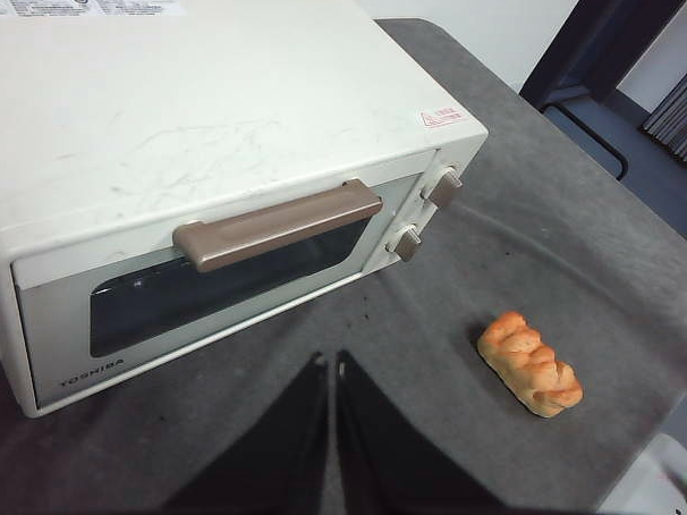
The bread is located 0.432 m from the end effector's fingertips.
